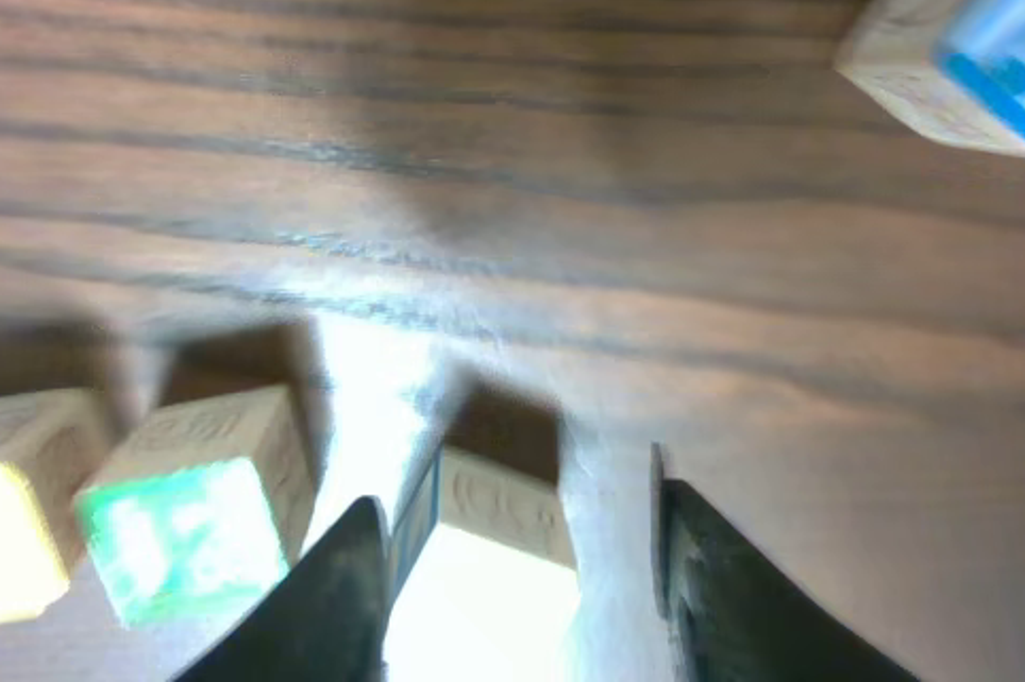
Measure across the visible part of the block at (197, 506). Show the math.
Real size ≈ 4.2 cm
Edge pixels: (172, 405), (223, 610)
Size in pixels = √((223 - 172)² + (610 - 405)²) = 211 px
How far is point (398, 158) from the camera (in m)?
0.134
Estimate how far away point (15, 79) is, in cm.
12.5
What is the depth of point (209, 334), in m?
0.142
